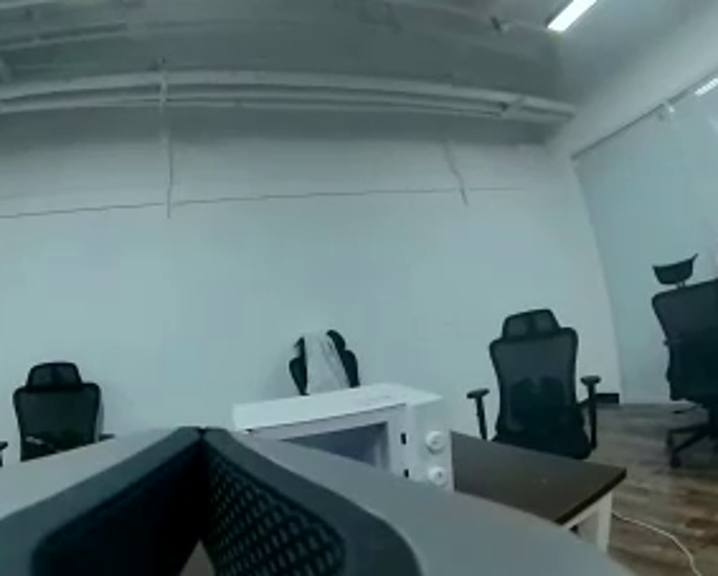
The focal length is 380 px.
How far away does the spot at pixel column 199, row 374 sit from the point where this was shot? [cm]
~226.3 cm
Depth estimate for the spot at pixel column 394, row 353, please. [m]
~2.894 m
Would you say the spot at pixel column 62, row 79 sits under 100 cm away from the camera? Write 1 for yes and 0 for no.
0
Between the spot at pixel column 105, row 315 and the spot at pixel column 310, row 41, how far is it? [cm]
~270.4 cm
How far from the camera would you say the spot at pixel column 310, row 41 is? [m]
~2.859 m
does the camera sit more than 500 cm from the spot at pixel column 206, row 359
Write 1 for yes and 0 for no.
0
